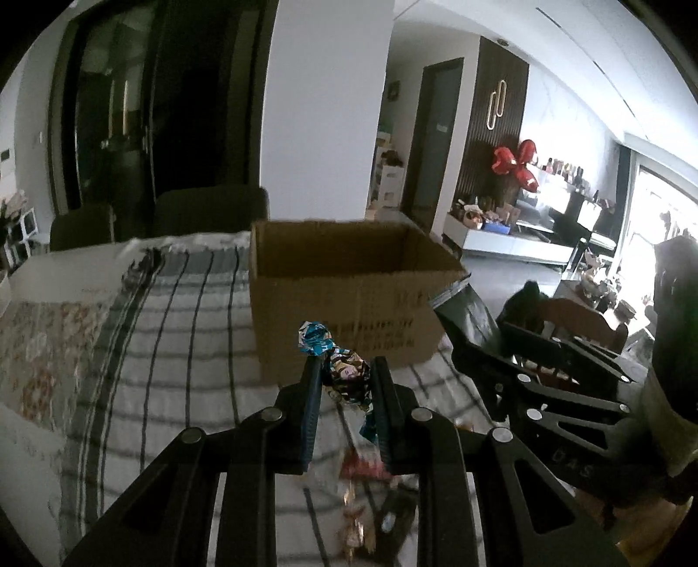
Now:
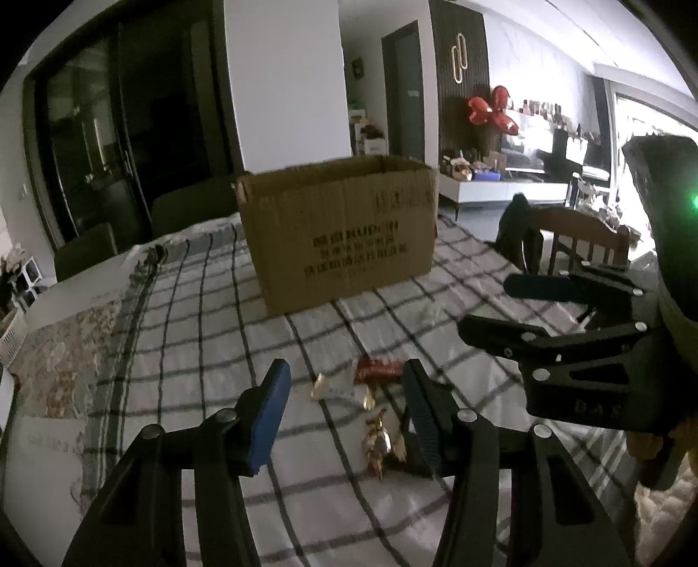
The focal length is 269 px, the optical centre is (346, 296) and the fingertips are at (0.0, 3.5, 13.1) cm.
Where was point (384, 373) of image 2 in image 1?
[368, 475]
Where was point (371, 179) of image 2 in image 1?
[397, 276]
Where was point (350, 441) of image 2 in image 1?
[327, 529]
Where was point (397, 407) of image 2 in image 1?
[374, 504]
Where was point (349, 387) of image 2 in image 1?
[333, 481]
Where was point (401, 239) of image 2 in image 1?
[411, 335]
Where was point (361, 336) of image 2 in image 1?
[351, 426]
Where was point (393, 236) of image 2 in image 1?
[404, 332]
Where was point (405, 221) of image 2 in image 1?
[420, 319]
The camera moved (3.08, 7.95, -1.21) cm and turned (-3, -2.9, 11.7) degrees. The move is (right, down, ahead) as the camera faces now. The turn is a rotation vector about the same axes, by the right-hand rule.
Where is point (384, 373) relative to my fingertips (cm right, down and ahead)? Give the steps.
Same point in image 1: (368, 475)
Lens distortion: too large to triangulate
Estimated depth ≈ 22.8 cm
Right of the camera ≈ 3.4 cm
Down from the camera ≈ 6.7 cm
From the fingertips = (right, down, depth) − fingertips = (3.4, 6.7, 22.8) − (0.0, 3.5, 13.1) = (3.4, 3.2, 9.7) cm
Would the fingertips close on that exact spot? no
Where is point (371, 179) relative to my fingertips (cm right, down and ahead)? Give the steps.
Same point in image 1: (397, 276)
Lens distortion: too large to triangulate
Estimated depth ≈ 25.8 cm
Right of the camera ≈ 2.6 cm
Down from the camera ≈ -12.2 cm
From the fingertips = (right, down, depth) − fingertips = (2.6, -12.2, 25.8) − (0.0, 3.5, 13.1) = (2.6, -15.7, 12.7) cm
Would the fingertips close on that exact spot? no
